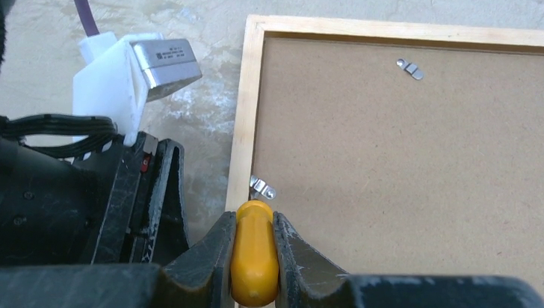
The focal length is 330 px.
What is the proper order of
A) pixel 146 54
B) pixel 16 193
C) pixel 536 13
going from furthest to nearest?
1. pixel 536 13
2. pixel 146 54
3. pixel 16 193

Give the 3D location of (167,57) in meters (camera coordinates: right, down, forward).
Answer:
(-0.053, -0.049, 0.164)

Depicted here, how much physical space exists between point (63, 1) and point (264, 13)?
0.18 meters

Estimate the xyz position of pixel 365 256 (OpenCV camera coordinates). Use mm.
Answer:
(62, 68, 214)

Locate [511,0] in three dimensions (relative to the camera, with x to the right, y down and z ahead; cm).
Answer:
(20.0, -12.9, 28.1)

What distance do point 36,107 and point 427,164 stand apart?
0.30 metres

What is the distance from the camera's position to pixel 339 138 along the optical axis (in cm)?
23.9

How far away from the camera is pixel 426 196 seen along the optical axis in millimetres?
225

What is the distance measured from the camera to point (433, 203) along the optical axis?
0.732 feet

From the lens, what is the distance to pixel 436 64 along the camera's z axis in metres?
0.26

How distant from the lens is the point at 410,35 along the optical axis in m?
0.26

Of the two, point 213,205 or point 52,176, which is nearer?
point 52,176

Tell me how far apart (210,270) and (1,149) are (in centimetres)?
9.1

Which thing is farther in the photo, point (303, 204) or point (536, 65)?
point (536, 65)

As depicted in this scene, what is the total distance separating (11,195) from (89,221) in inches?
1.14

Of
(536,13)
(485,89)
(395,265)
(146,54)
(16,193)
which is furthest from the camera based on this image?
(536,13)

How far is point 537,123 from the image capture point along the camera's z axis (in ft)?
0.79

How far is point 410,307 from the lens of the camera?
0.102 feet

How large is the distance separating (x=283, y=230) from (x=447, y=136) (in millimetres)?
177

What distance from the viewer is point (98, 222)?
0.410 feet

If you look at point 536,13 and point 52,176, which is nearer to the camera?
point 52,176

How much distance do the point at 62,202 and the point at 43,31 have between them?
230 millimetres

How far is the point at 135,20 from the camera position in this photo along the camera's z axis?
27.7cm
